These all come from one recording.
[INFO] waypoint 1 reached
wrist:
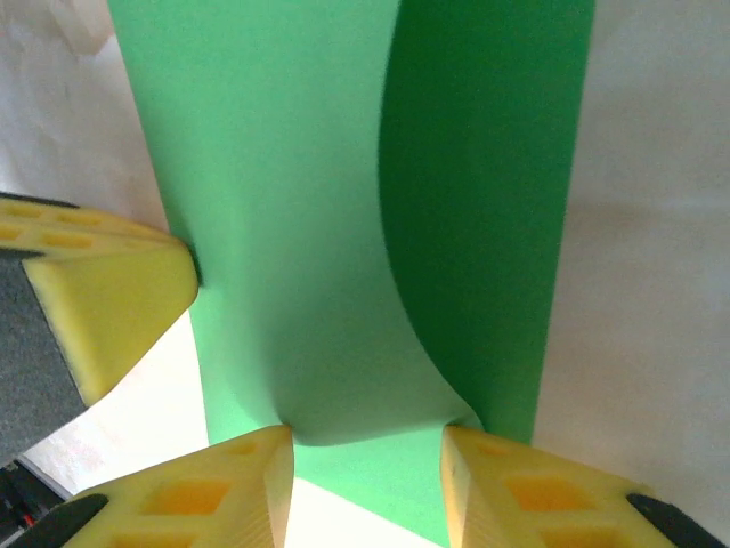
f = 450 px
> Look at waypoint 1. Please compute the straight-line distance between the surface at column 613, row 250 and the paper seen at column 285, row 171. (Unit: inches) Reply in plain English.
Around 2.4 in, point to point.
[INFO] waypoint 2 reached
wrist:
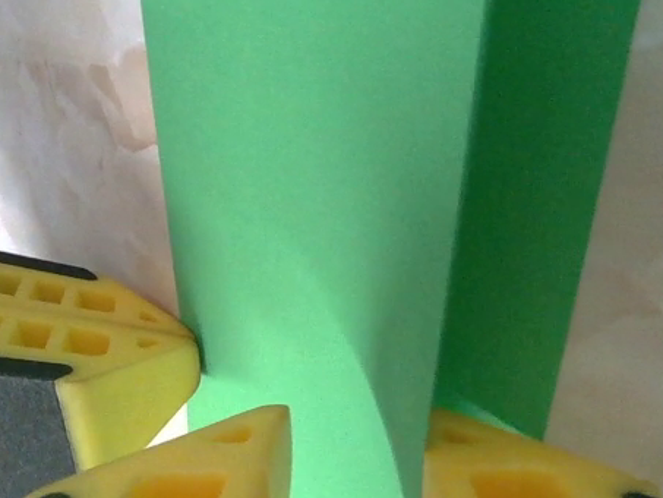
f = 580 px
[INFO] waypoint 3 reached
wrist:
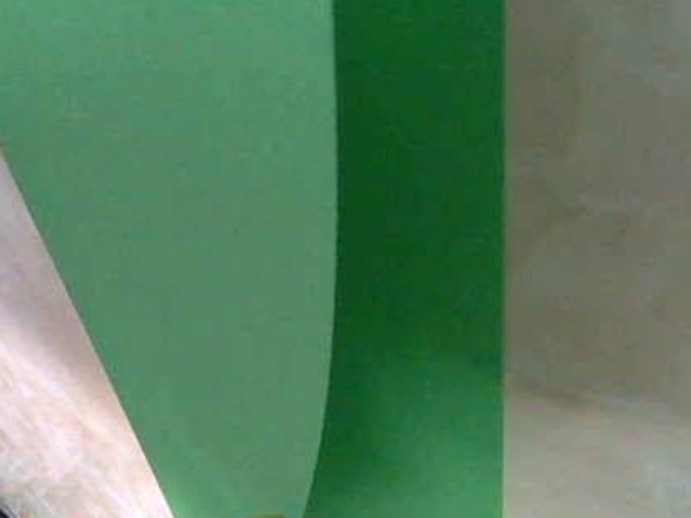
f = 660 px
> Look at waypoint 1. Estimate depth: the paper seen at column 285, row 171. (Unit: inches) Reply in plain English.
About 3.6 in.
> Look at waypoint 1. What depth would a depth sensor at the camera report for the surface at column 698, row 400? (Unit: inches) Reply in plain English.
Close to 2.7 in.
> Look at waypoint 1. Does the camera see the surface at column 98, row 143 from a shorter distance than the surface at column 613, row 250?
no
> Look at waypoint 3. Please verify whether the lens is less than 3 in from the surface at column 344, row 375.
no
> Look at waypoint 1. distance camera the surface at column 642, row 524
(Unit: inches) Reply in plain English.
Its depth is about 2.2 in.
